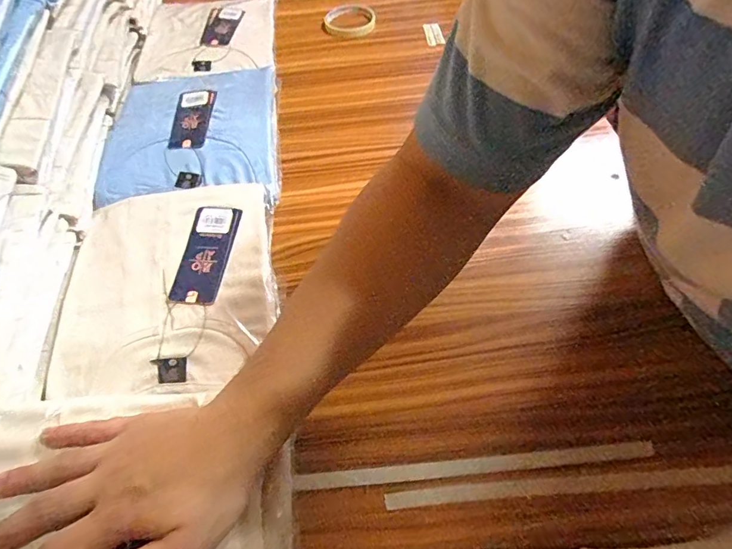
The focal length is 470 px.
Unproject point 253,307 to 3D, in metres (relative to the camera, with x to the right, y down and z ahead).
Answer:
(-0.107, 0.031, 0.433)

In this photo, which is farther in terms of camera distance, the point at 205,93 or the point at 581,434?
the point at 205,93

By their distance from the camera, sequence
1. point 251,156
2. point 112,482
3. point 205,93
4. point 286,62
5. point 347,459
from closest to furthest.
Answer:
point 112,482 < point 347,459 < point 251,156 < point 205,93 < point 286,62

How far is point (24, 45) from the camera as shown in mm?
428

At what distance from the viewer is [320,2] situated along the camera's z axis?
0.830 m

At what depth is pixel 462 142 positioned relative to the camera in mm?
295

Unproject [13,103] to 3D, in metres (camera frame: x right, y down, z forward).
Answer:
(-0.329, -0.160, 0.404)

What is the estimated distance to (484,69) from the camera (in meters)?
0.267

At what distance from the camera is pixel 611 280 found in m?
0.512

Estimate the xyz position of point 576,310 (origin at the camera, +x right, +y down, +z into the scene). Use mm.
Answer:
(209, 36, 494)

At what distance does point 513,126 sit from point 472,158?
3.0 cm

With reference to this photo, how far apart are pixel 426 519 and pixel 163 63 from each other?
2.314 feet

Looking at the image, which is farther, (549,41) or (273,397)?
(273,397)

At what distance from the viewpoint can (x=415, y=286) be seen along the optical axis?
33.6cm

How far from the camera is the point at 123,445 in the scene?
30.8 cm

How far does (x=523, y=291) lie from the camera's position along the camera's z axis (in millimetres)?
506

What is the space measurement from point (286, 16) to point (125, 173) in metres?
0.448

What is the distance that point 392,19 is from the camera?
0.811 meters

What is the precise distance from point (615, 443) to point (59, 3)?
0.715 meters

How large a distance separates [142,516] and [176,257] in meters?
0.251

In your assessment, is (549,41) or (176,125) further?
(176,125)

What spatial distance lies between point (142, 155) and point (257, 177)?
14.9 cm

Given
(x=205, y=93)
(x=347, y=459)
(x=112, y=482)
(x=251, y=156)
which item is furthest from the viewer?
(x=205, y=93)
